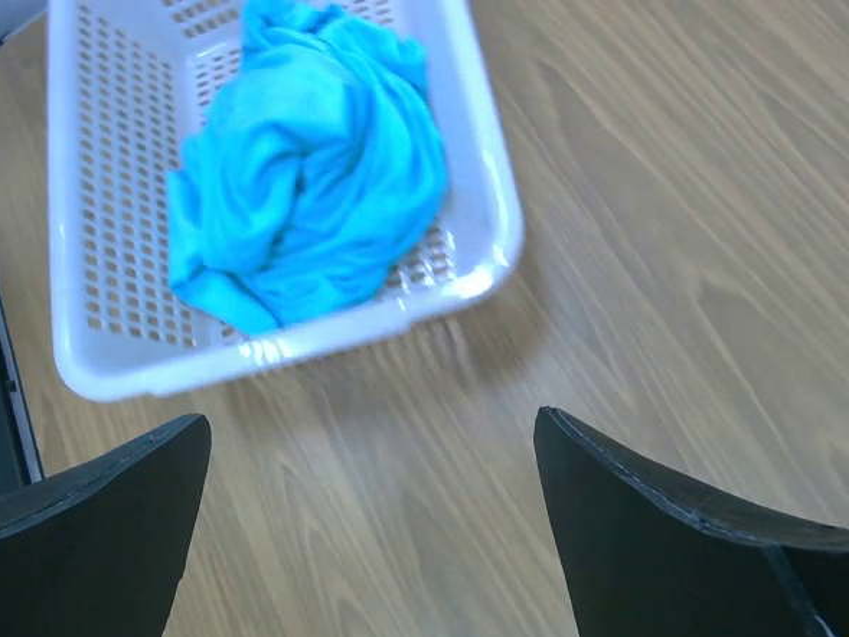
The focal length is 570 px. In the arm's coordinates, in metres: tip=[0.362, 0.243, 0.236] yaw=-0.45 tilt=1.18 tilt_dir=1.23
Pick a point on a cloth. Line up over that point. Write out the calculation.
Cloth: at (312, 180)
Where the gripper would land: (473, 478)
Error right in the picture ≈ -0.078 m
Error up in the picture ≈ 0.172 m
Picture right, in the arm's axes = (cos(yaw), sin(yaw)) = (cos(-0.45), sin(-0.45)) = (0.900, -0.435)
Picture up, in the arm's axes = (-sin(yaw), cos(yaw)) = (0.435, 0.900)
Move = error right × picture right + error up × picture up = -0.078 × (0.900, -0.435) + 0.172 × (0.435, 0.900) = (0.005, 0.189) m
Target = tip + move = (0.362, 0.243) + (0.005, 0.189) = (0.367, 0.432) m
Distance to move = √(0.005² + 0.189²) = 0.189 m
Lined up before the move (within 0.02 m)? 0.189 ≥ 0.02, so no
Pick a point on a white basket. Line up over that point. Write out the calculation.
White basket: at (136, 65)
Where the gripper would land: (473, 478)
Error right in the picture ≈ -0.231 m
Error up in the picture ≈ 0.310 m
Picture right, in the arm's axes = (cos(yaw), sin(yaw)) = (cos(-0.45), sin(-0.45)) = (0.900, -0.435)
Picture up, in the arm's axes = (-sin(yaw), cos(yaw)) = (0.435, 0.900)
Move = error right × picture right + error up × picture up = -0.231 × (0.900, -0.435) + 0.310 × (0.435, 0.900) = (-0.073, 0.379) m
Target = tip + move = (0.362, 0.243) + (-0.073, 0.379) = (0.289, 0.622) m
Distance to move = √((-0.073)² + 0.379²) = 0.386 m
Lined up before the move (within 0.02 m)? 0.386 ≥ 0.02, so no
